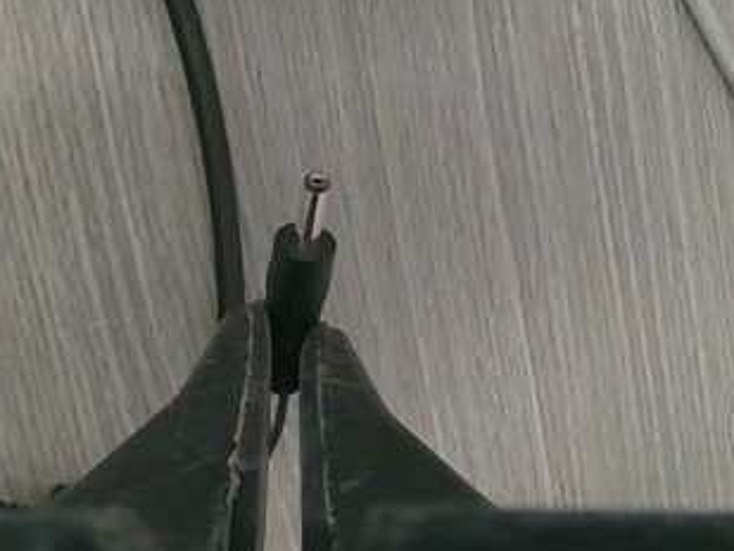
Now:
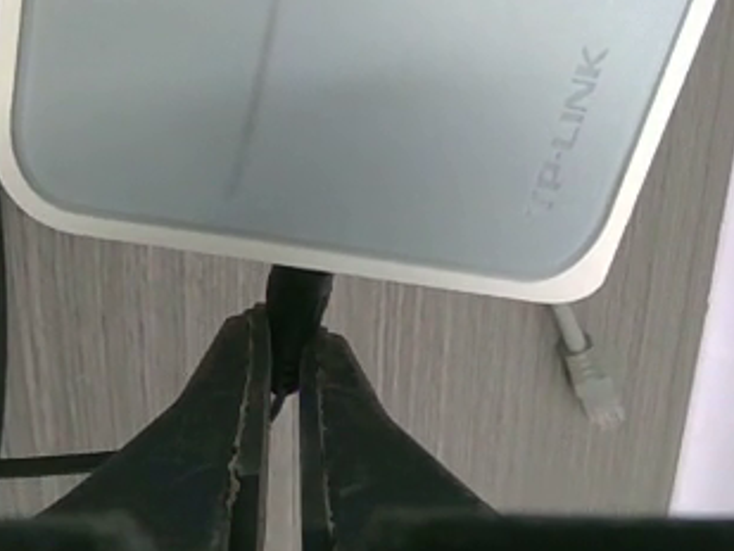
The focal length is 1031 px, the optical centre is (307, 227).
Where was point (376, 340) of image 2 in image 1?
[602, 228]
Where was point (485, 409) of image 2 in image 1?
out of view
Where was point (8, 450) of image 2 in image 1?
hidden
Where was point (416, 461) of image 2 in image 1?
on the gripper
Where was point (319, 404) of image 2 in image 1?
on the gripper
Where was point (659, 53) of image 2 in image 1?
out of view
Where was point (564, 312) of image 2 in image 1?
out of view
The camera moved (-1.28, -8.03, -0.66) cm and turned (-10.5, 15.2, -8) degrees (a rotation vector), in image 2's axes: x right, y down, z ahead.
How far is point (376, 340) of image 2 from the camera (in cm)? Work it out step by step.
Match in image 1: (602, 228)
Lens distortion: small
Without the rotation = (602, 228) rotated by (10.5, -15.2, 8) degrees = (333, 62)
Disparity in y = 62 - 340 = -278 px
Pixels from centre = 62 - 227 = -165 px
Depth = (focal length × move down - pixels from centre × move ahead) / disparity = (1031 × (-8.03) - (-165) × (-0.66)) / (-278) = (-8278.93 - 108.9) / (-278) = -8387.83 / (-278) = 30.2 cm
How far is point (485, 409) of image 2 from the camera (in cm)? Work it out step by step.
Match in image 1: out of view, so can't triangulate
Depth ≈ 34.3 cm
